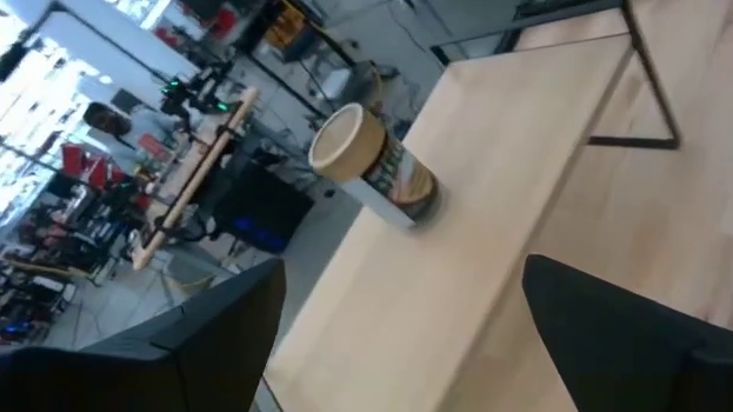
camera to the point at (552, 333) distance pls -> 9 centimeters.
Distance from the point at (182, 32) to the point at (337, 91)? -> 132 centimeters.
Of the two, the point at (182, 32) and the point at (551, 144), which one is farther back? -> The point at (182, 32).
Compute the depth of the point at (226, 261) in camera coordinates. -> 298 centimeters.
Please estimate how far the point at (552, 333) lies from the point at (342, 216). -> 237 centimeters.
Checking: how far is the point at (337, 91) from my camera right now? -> 315 centimeters.
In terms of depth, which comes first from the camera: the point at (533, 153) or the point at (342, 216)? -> The point at (533, 153).
